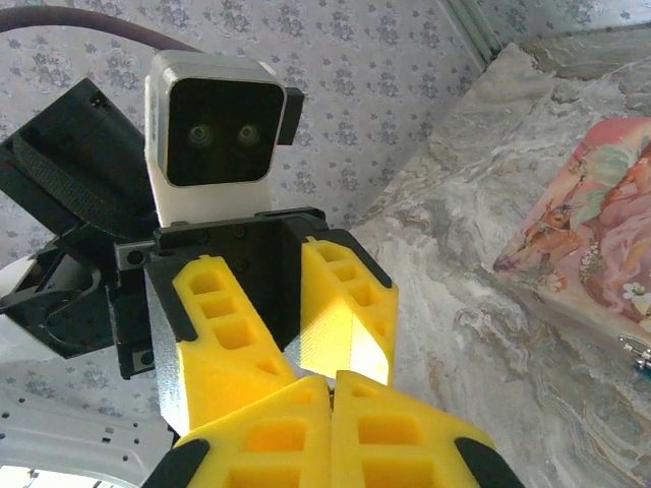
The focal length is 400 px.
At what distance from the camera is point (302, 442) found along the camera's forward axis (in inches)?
2.84

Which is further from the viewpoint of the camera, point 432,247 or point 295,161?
point 295,161

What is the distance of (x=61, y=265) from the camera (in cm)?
18.6

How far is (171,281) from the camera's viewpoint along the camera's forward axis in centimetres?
11.6

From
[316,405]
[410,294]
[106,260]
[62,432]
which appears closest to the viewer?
[316,405]

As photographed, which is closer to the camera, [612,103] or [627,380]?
[627,380]

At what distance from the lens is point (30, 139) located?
0.578 feet

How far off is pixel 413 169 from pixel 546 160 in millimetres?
227

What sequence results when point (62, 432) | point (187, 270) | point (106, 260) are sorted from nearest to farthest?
point (187, 270) < point (106, 260) < point (62, 432)

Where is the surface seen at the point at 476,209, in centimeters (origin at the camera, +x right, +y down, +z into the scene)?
(19.7, -4.4, 52.3)

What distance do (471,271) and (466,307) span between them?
4.7 centimetres

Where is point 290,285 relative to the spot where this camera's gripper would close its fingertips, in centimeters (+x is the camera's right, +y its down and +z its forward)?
(-1.6, -1.9, 6.6)

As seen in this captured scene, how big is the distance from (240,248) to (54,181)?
94mm

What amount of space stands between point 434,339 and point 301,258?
351 mm

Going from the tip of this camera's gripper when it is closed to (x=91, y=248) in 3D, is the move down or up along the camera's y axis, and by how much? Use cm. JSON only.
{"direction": "up", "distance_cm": 3.3}

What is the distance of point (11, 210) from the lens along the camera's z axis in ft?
1.749

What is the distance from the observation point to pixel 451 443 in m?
0.061

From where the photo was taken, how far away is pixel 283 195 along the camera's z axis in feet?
2.345

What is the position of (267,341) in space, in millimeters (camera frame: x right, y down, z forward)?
(-15, 25, 101)

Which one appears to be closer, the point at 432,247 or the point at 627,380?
the point at 627,380

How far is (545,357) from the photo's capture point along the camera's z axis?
361mm

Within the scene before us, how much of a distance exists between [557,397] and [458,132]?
0.442m

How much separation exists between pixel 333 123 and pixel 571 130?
0.368 m

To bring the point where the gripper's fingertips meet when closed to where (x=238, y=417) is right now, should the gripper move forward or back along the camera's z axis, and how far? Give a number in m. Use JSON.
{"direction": "back", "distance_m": 0.023}

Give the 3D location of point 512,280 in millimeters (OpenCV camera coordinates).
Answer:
(154, 31, 331)

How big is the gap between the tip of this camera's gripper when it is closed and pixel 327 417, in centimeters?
2.3

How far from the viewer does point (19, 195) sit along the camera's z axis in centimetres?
16.9
